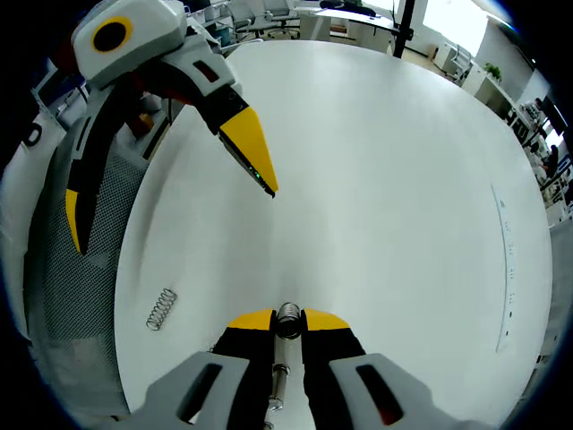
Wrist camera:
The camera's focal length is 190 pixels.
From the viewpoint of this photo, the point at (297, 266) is 16 cm away.
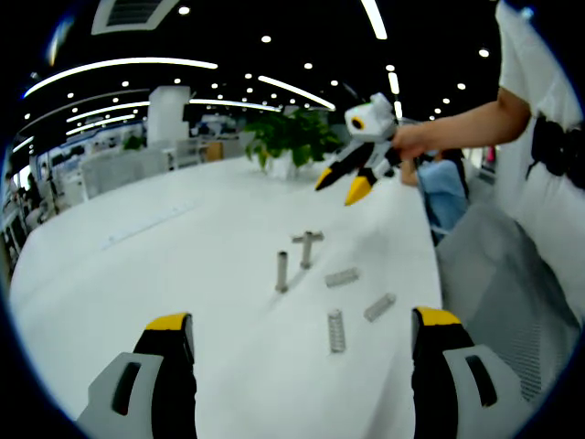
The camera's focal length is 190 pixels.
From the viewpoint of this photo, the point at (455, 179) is 77 cm away.
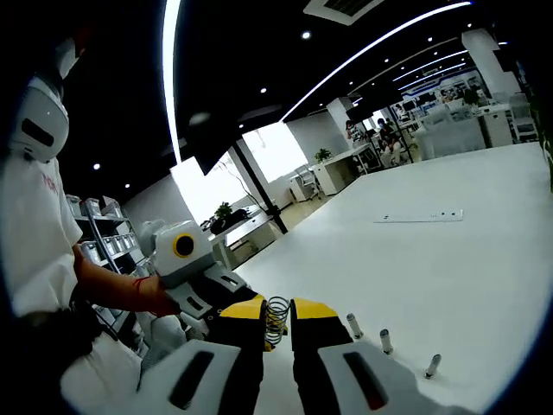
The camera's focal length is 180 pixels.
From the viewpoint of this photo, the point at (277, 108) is 457 cm away.
